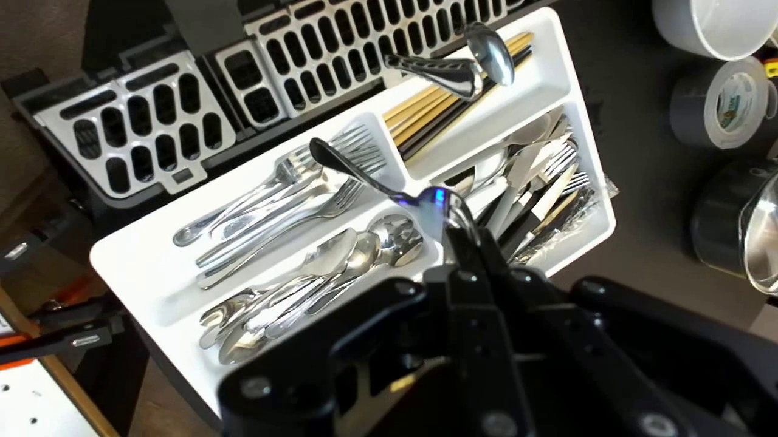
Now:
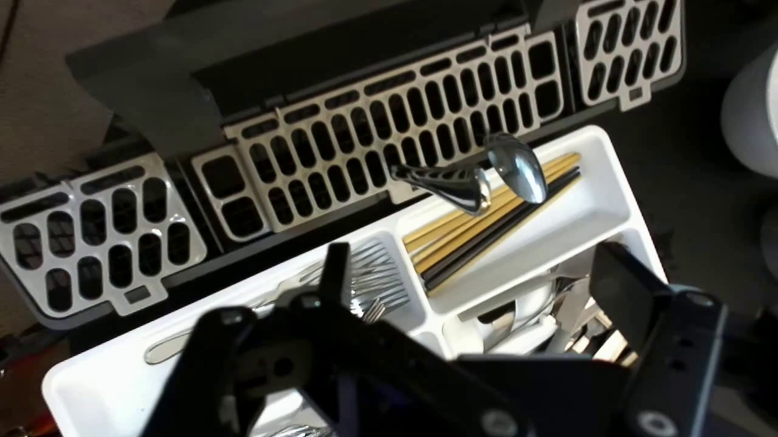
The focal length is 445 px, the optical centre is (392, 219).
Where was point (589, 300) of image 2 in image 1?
[534, 161]
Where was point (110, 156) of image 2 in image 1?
[146, 55]
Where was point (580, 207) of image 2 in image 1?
[530, 83]
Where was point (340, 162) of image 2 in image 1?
[342, 53]
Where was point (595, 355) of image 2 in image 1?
[535, 206]
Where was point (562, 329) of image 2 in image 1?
[511, 187]
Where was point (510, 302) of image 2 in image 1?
[471, 167]
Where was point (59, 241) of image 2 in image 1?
[111, 133]
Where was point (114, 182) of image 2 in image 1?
[154, 79]
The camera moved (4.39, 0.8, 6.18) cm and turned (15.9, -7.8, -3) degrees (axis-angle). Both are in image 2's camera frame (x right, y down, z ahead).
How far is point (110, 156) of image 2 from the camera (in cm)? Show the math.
Match in image 1: (146, 55)
Lens distortion: small
Corrected for the turn = (146, 55) rotated by (-15.9, 7.8, 3) degrees = (237, 181)
Parallax in x = 237 − 110 = 127 px
Pixels from centre = 237 − 392 = -155 px
Depth = (focal length × move right − pixels from centre × move ahead) ÷ parallax = (445 × 4.39 − (-155) × 6.18) ÷ 127 = (1953.55 − (-957.9)) ÷ 127 = 2911.45 ÷ 127 = 22.9 cm
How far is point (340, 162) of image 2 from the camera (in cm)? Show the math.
Match in image 1: (342, 53)
Lens distortion: small
Corrected for the turn = (342, 53) rotated by (-15.9, 7.8, 3) degrees = (409, 183)
Parallax in x = 409 − 340 = 69 px
Pixels from centre = 409 − 392 = 17 px
Depth = (focal length × move right − pixels from centre × move ahead) ÷ parallax = (445 × 4.39 − 17 × 6.18) ÷ 69 = (1953.55 − 105.06) ÷ 69 = 1848.49 ÷ 69 = 26.8 cm
